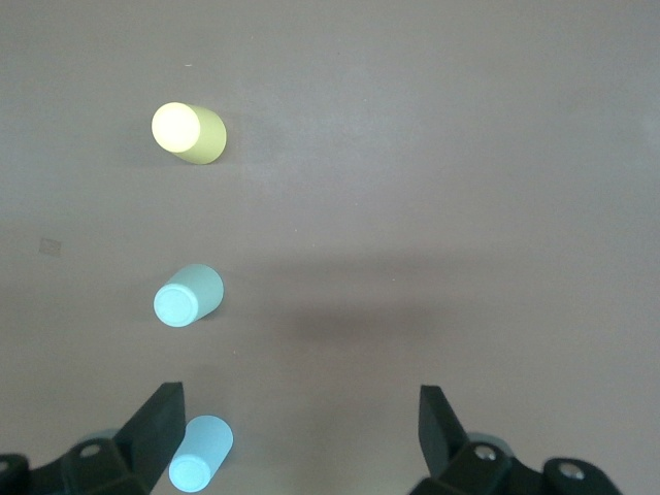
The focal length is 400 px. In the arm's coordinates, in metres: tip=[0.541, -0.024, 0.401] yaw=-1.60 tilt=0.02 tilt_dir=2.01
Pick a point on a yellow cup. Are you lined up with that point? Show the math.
Yellow cup: pixel (191, 131)
Going straight down, the gripper lands at: (327, 255)
Offset right in the picture ≈ -0.152 m
Offset up in the picture ≈ 0.158 m
Picture right, in the arm's axes = (cos(yaw), sin(yaw)) = (cos(-1.60), sin(-1.60)) = (-0.029, -1.000)
Picture up, in the arm's axes = (-sin(yaw), cos(yaw)) = (1.000, -0.029)
Move = offset right * picture right + offset up * picture up = -0.152 * (-0.029, -1.000) + 0.158 * (1.000, -0.029) = (0.162, 0.147) m
Goal = tip + move = (0.541, -0.024) + (0.162, 0.147) = (0.703, 0.123) m
Distance to move = sqrt(0.162^2 + 0.147^2) = 0.219 m
Lined up (within 0.02 m)? 0.219 >= 0.02, so no
